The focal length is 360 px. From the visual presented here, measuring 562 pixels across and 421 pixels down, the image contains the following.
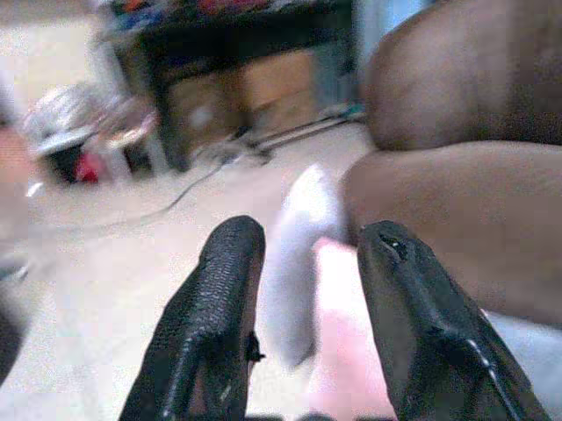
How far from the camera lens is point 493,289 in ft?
1.540

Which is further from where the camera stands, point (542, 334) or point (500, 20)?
point (500, 20)

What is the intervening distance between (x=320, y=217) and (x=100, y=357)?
2.354 ft

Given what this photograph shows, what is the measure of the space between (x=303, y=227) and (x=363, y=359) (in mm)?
263

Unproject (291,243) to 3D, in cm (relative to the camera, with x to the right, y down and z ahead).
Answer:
(1.4, 6.8, 71.7)

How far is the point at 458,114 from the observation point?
0.828m

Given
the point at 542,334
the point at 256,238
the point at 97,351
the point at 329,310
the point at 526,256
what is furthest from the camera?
the point at 97,351

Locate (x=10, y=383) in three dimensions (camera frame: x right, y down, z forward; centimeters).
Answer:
(-69.8, 44.6, 90.8)

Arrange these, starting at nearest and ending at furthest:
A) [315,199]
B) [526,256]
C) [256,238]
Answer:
[256,238] → [526,256] → [315,199]

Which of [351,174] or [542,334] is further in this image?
[351,174]

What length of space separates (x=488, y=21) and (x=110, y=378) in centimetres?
122.5

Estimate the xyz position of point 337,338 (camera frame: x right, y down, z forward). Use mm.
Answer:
(84, 203, 555)

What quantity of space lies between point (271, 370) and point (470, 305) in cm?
84.4

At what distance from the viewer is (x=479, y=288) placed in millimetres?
480

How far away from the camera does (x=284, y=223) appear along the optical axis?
0.755 meters

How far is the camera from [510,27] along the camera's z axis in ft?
2.570

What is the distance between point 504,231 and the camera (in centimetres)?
51.0

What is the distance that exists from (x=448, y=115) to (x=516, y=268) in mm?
473

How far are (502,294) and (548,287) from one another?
50 millimetres

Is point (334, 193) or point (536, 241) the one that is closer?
point (536, 241)

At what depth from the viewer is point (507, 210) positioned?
0.538 metres

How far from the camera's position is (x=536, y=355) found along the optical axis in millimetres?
376

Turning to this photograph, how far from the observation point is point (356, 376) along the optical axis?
52.5 cm
